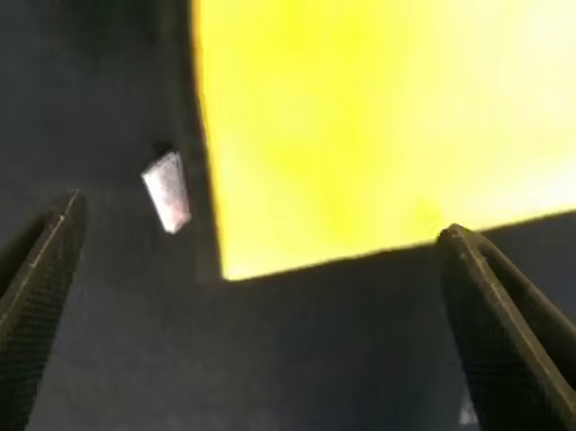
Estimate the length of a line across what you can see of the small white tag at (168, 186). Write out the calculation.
True size ≈ 2.5 cm
Opposite edges: (157, 159), (184, 223)
Apparent size = √((184 - 157)² + (223 - 159)²) = 69 px
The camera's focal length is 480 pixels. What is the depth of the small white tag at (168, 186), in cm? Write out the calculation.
Distance = focal length × true size / apparent size = 480 × 2.5 / 69 = 17.4 cm
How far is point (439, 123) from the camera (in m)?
0.161
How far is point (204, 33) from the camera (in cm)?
14.3
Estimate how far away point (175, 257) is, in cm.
18.0
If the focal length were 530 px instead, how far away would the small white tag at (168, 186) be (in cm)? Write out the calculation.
Distance = focal length × true size / apparent size = 530 × 2.5 / 69 = 19.2 cm
